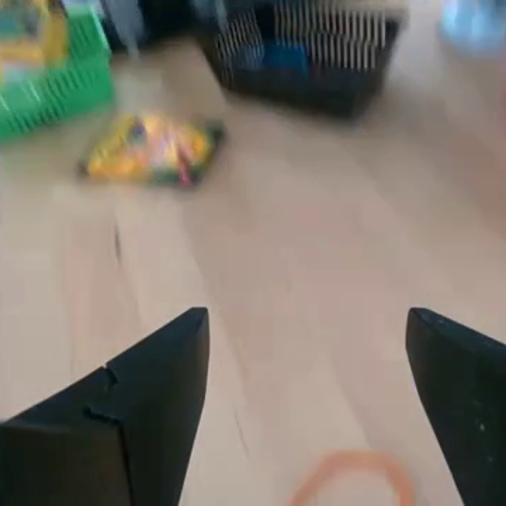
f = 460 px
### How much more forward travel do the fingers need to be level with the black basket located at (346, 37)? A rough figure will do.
I'd say 37 cm.

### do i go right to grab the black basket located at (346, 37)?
Yes.

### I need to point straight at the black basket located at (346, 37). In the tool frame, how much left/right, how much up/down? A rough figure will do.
It's 6 cm to the right and 9 cm up.

